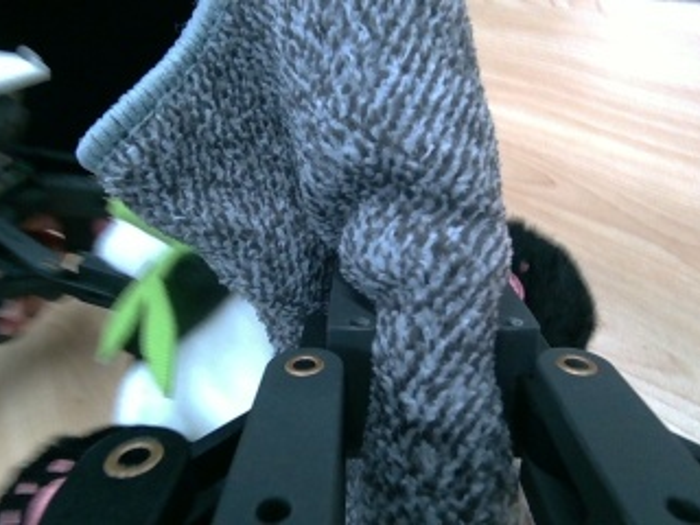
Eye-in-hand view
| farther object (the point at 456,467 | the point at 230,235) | the point at 230,235 |
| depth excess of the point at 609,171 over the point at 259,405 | 19.4 cm |
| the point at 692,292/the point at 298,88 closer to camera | the point at 298,88 |
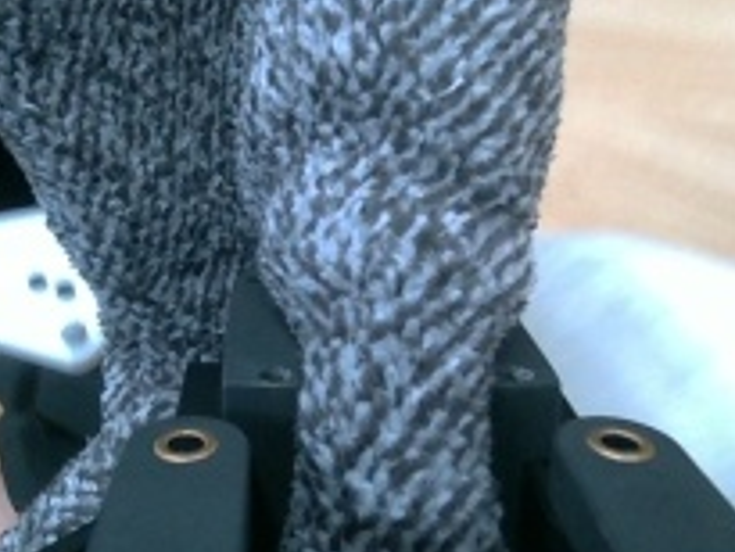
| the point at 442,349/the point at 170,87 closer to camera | the point at 442,349 |
